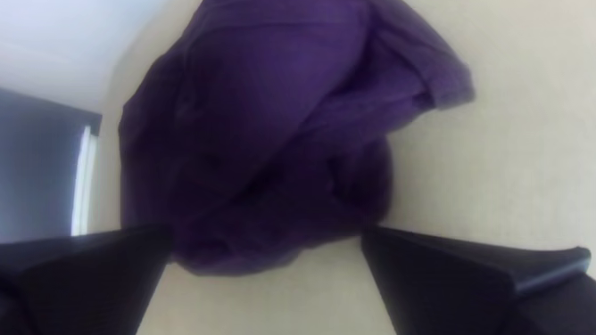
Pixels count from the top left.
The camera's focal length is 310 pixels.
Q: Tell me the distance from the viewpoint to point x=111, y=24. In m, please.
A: Depth: 0.633 metres.
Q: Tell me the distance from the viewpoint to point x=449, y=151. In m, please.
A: Depth: 0.121 metres.
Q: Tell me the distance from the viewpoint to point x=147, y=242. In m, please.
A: Depth: 0.092 metres.
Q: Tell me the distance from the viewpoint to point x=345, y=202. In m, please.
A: Depth: 0.124 metres.
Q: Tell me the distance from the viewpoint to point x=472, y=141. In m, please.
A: Depth: 0.114 metres.
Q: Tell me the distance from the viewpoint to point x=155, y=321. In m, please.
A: Depth: 0.272 metres.
